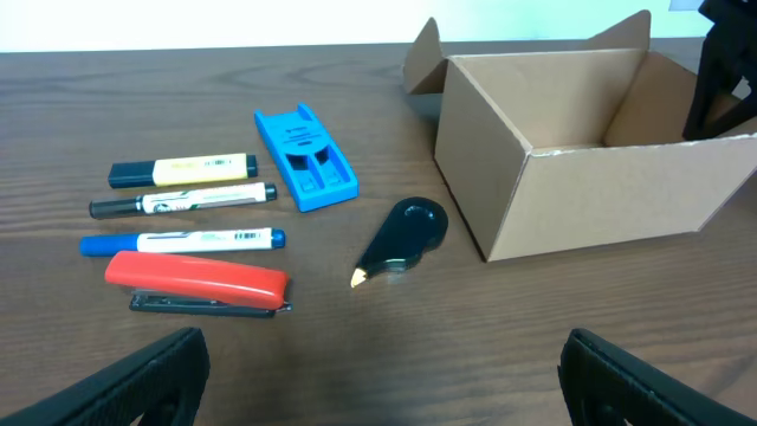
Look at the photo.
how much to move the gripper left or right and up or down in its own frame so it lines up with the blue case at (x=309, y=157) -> left by 6.3 cm; down by 3.1 cm
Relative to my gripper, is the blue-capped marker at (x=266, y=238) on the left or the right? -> left
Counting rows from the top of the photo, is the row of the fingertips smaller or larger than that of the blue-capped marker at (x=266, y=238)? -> larger
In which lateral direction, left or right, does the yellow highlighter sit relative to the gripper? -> left
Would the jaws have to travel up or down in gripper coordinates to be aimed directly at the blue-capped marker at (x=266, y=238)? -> down
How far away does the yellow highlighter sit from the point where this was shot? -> 32.0 cm
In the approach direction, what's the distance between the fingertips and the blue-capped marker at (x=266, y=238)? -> 17.2 cm
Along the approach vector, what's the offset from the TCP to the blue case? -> 24.9 cm
